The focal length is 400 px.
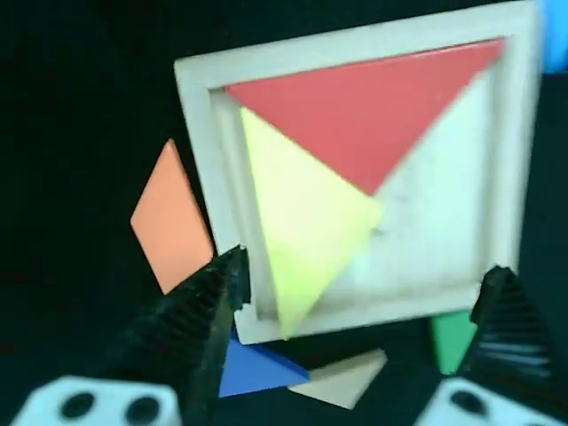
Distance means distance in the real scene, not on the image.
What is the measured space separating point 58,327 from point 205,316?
11.9cm

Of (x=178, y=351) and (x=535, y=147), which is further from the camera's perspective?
(x=535, y=147)

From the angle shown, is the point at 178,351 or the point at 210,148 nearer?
the point at 178,351

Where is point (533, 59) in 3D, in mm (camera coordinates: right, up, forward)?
(91, 53, 145)

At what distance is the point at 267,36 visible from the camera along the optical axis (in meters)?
0.144

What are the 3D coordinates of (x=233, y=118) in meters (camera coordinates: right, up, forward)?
(-0.016, 0.032, 0.146)

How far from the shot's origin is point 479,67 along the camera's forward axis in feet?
0.468

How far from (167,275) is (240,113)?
72mm

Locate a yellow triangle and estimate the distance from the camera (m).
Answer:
(306, 226), 0.162 m

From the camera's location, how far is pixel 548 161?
0.173 meters

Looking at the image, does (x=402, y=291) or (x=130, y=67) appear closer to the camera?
(x=130, y=67)

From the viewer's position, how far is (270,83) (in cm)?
14.0

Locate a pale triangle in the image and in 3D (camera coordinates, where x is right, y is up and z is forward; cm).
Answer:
[341, 379], at (3.0, -8.4, 19.7)

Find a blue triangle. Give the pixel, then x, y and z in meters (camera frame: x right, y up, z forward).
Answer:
[254,368], at (-0.011, -0.075, 0.187)

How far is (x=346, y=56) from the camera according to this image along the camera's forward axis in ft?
0.457

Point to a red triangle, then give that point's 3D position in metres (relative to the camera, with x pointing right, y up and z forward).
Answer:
(365, 106), at (0.031, 0.036, 0.146)

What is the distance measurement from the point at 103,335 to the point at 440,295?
0.154 metres

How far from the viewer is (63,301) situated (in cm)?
17.7

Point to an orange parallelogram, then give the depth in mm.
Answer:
(171, 217), 155 mm

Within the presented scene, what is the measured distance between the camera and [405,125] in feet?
0.489

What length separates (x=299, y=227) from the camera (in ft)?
0.532

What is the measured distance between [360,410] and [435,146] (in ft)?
0.476
